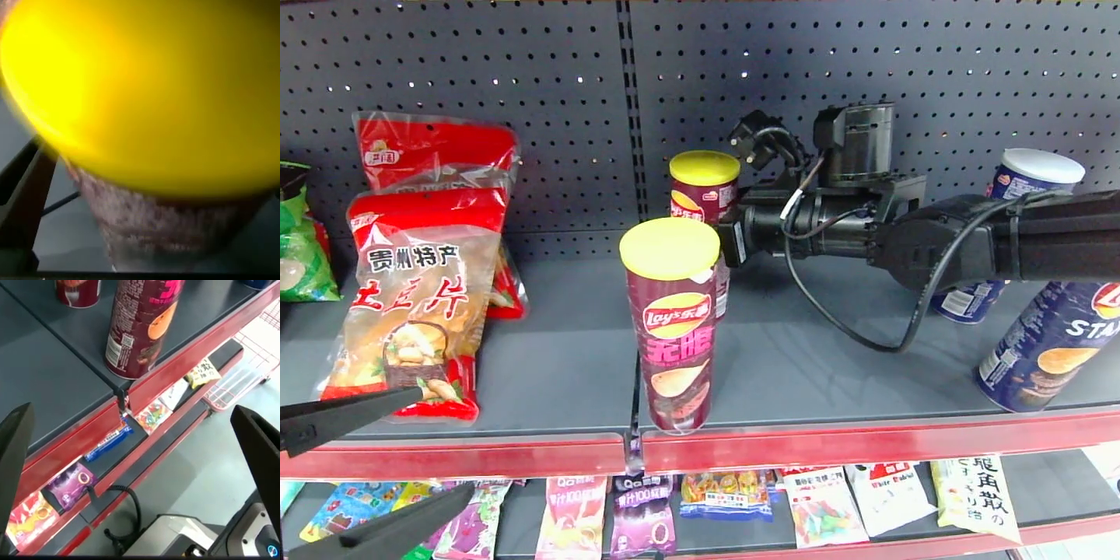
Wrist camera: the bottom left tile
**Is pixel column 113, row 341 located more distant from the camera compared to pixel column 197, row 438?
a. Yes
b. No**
b.

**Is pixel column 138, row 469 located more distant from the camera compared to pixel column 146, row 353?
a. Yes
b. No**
a.

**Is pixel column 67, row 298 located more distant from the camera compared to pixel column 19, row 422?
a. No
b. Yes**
b.

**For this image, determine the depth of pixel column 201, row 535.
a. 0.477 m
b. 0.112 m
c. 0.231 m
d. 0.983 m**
d.

